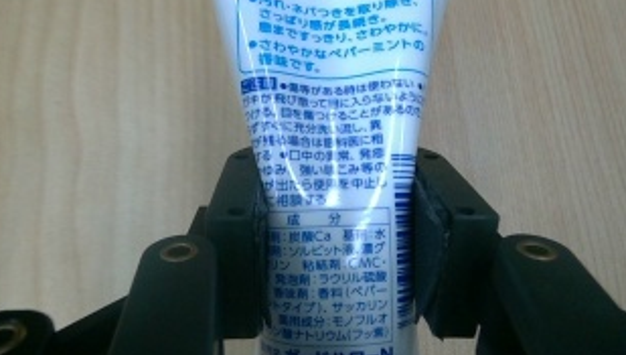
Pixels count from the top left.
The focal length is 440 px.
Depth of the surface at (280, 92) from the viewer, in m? Depth: 0.089 meters.
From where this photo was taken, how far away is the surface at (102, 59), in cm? Close to 18.0 centimeters.
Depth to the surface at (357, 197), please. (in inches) About 3.5 inches.
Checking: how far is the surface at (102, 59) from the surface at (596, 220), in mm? I'd say 195 millimeters.
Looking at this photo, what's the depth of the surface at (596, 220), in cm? About 14.9 centimeters from the camera.
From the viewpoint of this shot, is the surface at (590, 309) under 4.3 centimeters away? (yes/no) no
